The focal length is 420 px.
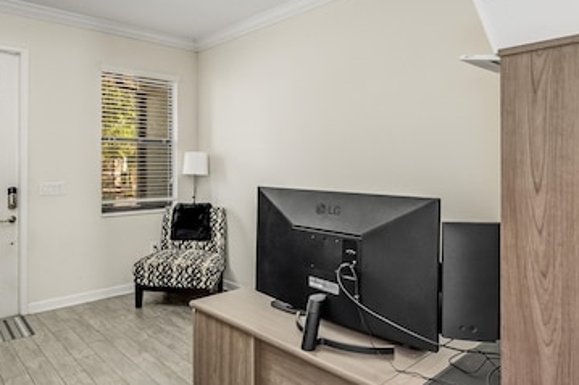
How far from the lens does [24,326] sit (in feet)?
10.6

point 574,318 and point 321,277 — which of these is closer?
point 574,318

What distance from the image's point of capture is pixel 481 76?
8.39 ft

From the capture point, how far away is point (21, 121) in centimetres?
336

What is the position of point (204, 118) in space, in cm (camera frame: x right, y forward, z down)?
(-98, 457, -83)

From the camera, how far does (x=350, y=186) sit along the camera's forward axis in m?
3.21

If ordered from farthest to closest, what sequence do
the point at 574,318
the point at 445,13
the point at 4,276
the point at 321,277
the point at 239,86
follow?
the point at 239,86, the point at 4,276, the point at 445,13, the point at 321,277, the point at 574,318

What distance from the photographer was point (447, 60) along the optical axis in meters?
2.69

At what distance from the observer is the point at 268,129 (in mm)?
3819

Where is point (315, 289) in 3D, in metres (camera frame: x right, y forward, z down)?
(0.08, 1.53, 0.34)

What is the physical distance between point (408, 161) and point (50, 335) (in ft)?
9.70

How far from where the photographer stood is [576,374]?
0.98 metres

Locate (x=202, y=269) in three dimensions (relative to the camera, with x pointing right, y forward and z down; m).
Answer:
(-0.82, 3.77, 0.70)

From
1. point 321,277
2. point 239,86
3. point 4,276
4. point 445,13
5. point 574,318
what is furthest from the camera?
point 239,86

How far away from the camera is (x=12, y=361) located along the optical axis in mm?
2698

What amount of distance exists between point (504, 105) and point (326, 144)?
229cm

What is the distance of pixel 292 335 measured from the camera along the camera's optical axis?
152 centimetres

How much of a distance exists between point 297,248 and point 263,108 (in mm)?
2499

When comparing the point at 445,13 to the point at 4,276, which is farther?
the point at 4,276

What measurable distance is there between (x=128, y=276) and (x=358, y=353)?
3355mm

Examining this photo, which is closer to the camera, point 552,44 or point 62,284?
point 552,44

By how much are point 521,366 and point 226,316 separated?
3.20ft

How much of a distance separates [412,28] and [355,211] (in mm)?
1878
